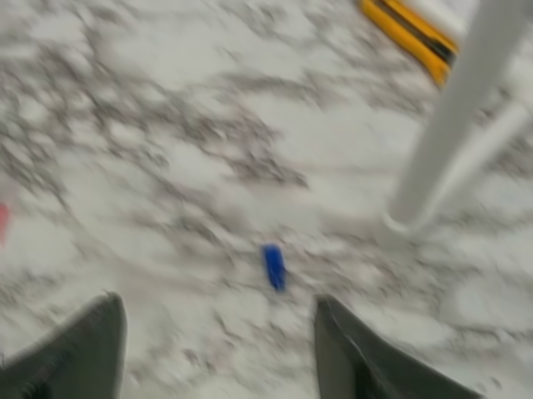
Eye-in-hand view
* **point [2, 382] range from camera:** 0.089 m
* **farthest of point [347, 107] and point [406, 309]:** Point [347, 107]
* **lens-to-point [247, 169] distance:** 0.506 m
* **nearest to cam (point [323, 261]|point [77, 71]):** Point [323, 261]
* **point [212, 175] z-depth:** 0.503 m
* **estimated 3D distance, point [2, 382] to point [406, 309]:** 0.397 m
